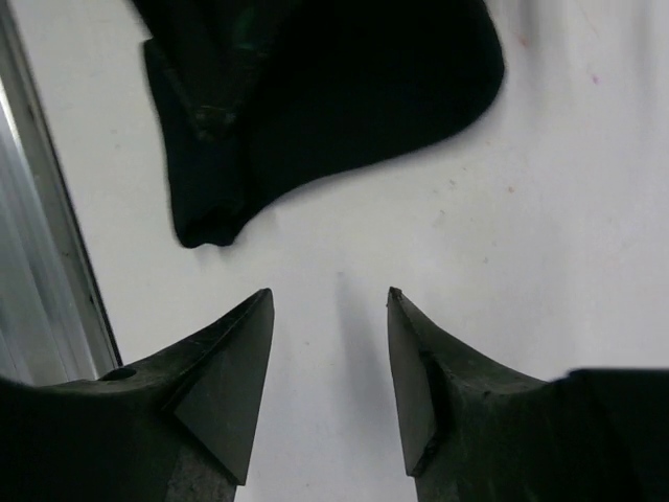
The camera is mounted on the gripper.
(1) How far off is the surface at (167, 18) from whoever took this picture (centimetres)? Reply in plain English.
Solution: 16.1 cm.
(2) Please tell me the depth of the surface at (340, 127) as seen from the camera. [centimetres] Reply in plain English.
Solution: About 20.9 cm from the camera.
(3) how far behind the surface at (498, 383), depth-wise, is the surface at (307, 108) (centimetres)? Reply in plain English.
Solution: Approximately 13.8 cm.
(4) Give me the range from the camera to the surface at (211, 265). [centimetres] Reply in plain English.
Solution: Roughly 22.9 cm.
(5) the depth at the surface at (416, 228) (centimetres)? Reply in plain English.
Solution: I'd estimate 22.2 cm.
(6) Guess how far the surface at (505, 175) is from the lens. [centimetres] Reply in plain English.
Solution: About 21.5 cm.
